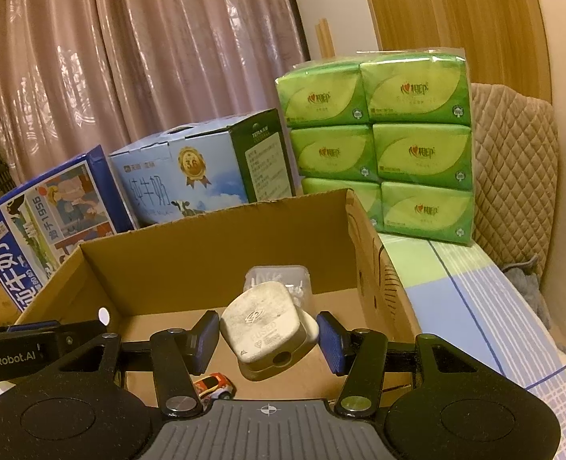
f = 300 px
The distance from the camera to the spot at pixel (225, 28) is 41.0 inches.
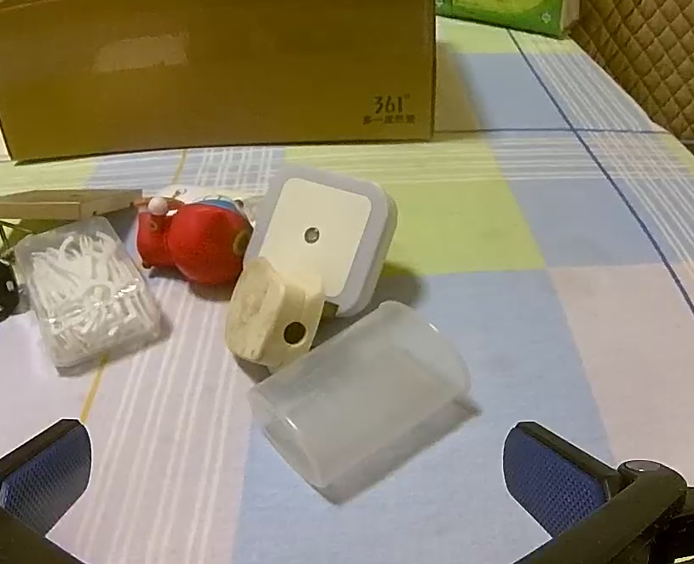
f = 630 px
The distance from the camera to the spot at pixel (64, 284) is 11.7 inches.
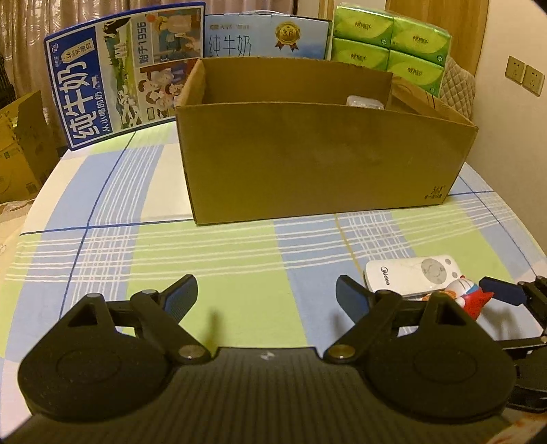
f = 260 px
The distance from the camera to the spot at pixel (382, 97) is 15.2 inches.
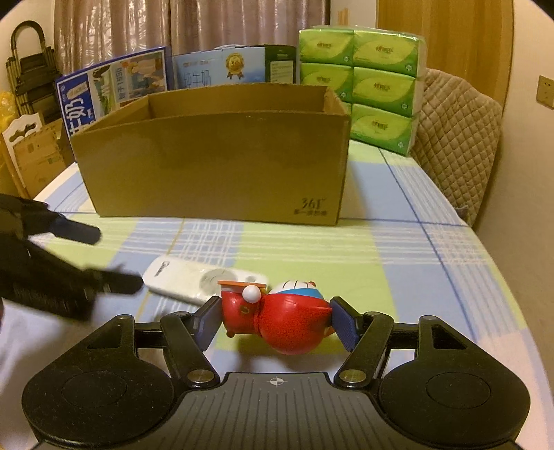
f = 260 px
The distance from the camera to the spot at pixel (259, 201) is 10.9 inches.
